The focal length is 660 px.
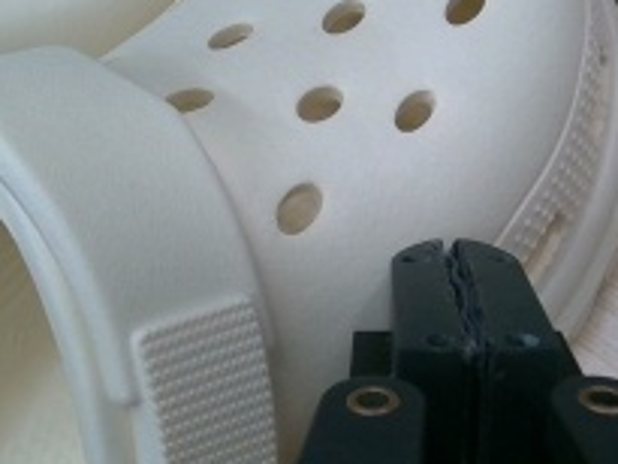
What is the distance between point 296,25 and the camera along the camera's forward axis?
0.395ft

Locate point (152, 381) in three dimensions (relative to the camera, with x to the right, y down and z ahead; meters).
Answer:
(-0.019, 0.018, 0.082)

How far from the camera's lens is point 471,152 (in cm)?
9.7

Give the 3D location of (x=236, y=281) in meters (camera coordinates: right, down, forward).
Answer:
(-0.010, 0.007, 0.092)

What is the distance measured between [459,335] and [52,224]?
0.160 ft

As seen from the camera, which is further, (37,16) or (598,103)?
(37,16)

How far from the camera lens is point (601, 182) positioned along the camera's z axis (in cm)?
12.1

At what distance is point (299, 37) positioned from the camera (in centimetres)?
11.7

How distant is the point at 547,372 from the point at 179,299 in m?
0.052

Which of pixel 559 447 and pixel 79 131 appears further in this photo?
pixel 79 131

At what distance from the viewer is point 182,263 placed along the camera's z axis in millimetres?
98

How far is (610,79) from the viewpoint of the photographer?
123 millimetres

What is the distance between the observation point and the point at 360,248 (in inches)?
3.74

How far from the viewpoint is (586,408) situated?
6.6 cm

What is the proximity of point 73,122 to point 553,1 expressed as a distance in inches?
3.48

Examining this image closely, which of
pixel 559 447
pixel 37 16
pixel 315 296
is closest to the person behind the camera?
pixel 559 447

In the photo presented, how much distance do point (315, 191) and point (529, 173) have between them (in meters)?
0.034

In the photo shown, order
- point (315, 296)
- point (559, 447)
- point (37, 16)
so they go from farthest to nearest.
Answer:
point (37, 16), point (315, 296), point (559, 447)

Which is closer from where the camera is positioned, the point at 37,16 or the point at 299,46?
the point at 299,46

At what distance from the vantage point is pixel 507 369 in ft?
0.238

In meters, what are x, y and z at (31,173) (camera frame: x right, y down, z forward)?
(-0.032, -0.007, 0.082)

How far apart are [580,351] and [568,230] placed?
39 millimetres

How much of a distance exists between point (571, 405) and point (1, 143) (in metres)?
0.072
